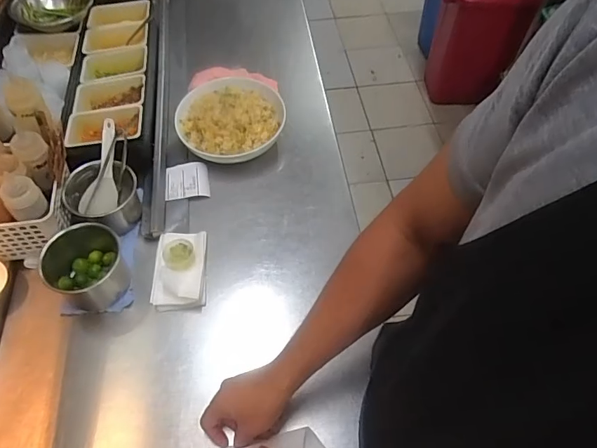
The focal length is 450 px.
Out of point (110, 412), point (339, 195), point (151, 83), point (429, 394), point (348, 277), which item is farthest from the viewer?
point (151, 83)

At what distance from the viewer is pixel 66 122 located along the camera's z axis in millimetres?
839

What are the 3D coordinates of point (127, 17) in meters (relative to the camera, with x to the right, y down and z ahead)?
(-0.409, -0.493, 1.058)

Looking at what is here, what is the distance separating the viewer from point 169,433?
612 mm

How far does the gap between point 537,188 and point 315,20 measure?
96.69 inches

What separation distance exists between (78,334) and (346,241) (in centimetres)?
46.0

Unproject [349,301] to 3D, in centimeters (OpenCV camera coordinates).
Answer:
(5.6, 8.6, 50.7)

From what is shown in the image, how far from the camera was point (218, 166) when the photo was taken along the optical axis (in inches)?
33.64

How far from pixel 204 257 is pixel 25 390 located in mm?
325

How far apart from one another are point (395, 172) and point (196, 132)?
4.333 feet

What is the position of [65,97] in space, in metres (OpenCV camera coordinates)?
(-0.454, -0.247, 0.857)

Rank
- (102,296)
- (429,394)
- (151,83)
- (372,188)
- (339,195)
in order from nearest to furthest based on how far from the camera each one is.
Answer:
(429,394), (102,296), (339,195), (151,83), (372,188)

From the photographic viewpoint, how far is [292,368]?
0.53 m

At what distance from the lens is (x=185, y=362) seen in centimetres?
67.2

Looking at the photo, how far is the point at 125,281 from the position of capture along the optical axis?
72.2cm

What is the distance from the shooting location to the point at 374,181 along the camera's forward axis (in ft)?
6.31

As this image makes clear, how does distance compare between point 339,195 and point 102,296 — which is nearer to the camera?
point 102,296

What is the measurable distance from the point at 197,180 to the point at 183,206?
2.26 inches

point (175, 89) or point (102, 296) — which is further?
point (175, 89)

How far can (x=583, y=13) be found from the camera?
25.7cm

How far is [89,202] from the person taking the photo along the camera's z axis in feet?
2.52

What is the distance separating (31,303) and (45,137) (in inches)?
10.80

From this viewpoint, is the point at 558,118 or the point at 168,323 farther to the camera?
the point at 168,323
